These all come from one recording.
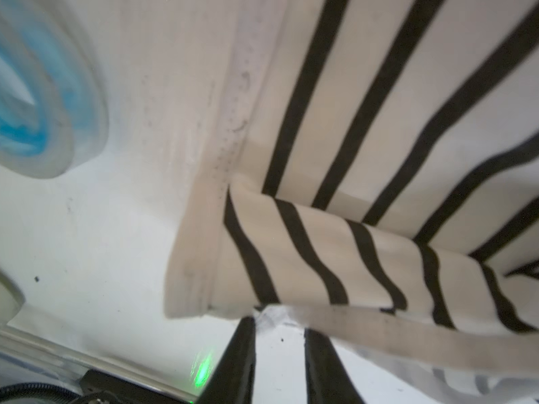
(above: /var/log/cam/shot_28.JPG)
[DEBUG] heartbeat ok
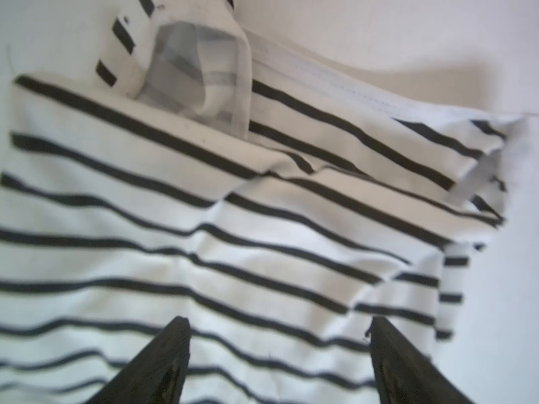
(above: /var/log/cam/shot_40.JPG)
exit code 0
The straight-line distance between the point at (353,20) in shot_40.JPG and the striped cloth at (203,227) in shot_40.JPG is 124 mm.
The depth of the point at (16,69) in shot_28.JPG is 69 mm.
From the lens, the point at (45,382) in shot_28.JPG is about 260 mm away.
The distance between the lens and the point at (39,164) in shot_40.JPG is 83 mm.
